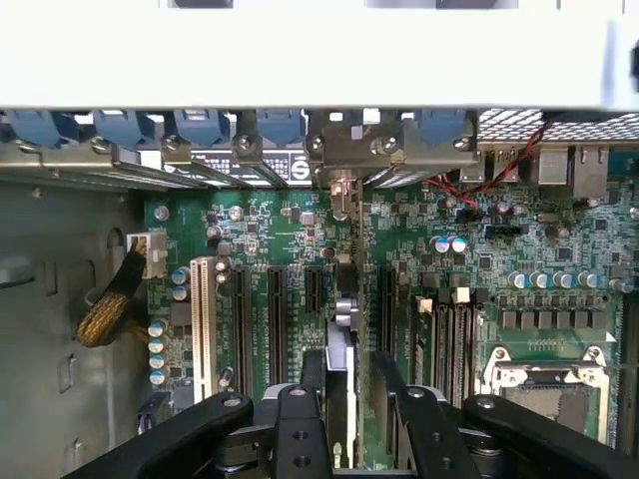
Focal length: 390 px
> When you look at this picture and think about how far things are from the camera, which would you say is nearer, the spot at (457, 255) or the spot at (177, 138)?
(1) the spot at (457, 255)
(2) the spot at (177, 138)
(2)
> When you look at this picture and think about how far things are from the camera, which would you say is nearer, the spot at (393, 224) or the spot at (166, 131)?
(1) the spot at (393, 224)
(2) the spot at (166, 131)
(2)
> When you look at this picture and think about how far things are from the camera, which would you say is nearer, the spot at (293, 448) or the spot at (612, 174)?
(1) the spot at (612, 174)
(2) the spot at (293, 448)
(2)
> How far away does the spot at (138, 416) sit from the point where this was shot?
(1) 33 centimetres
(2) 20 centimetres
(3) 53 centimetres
(2)
